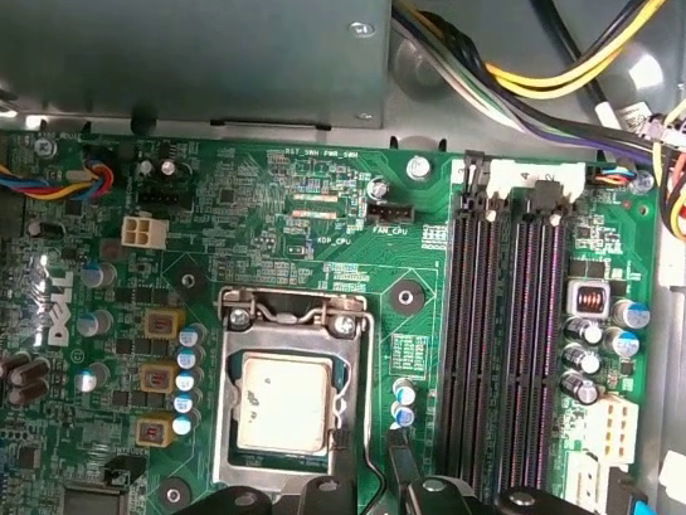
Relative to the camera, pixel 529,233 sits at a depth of 6.3 inches.
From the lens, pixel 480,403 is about 6.3 inches away.
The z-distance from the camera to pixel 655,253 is 6.8 inches.
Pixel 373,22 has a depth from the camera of 3.9 inches.
